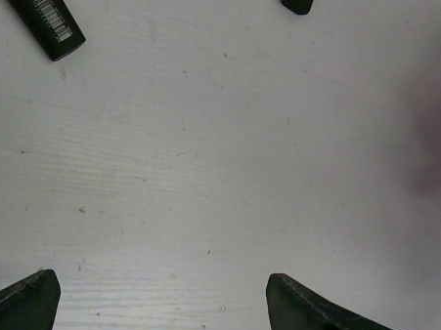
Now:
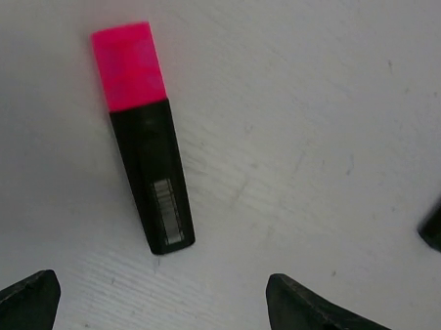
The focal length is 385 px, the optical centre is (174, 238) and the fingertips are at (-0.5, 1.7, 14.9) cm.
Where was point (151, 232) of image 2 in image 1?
[41, 38]
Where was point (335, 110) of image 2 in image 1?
out of view
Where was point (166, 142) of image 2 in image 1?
out of view
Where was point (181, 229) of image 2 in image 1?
[66, 25]
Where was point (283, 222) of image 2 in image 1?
[158, 13]
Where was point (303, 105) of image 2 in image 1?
out of view
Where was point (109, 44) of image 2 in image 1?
out of view
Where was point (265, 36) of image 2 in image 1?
out of view
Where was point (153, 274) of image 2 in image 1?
[62, 86]
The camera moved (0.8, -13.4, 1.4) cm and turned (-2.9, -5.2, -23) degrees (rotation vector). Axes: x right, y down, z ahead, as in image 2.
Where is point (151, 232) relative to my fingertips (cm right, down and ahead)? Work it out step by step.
Same point in image 1: (41, 38)
Lens distortion: small
Corrected for the turn = (41, 38) rotated by (2.9, 5.2, 23) degrees = (167, -13)
Parallax in y = -13 - 232 = -245 px
Pixels from centre = -13 - 238 = -251 px
Depth = (focal length * move down - pixels from centre * move ahead) / parallax = (385 * (-13.4) - (-251) * 1.4) / (-245) = (-5159 - (-351.4)) / (-245) = -4807.6 / (-245) = 19.6 cm
Right of the camera = (x - centre x) * depth / focal length = (151 - 174) * 19.6 / 385 = -1.2 cm
Down from the camera = (y - centre y) * depth / focal length = (232 - 238) * 19.6 / 385 = -0.3 cm
From the fingertips = (right, down, depth) - fingertips = (-1.2, -0.3, 19.6) - (-0.5, 1.7, 14.9) = (-0.7, -2.0, 4.7) cm
If I closed now, would that point be between the fingertips? no
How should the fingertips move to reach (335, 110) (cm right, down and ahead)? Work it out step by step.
Same point in image 1: out of view, so can't triangulate
Depth: about 20.6 cm
Right of the camera = (x - centre x) * depth / focal length = (335 - 174) * 20.6 / 385 = 8.6 cm
Down from the camera = (y - centre y) * depth / focal length = (110 - 238) * 20.6 / 385 = -6.8 cm
From the fingertips = (right, down, depth) - fingertips = (8.6, -6.8, 20.6) - (-0.5, 1.7, 14.9) = (9.1, -8.5, 5.7) cm
If I closed now, would that point be between the fingertips? no
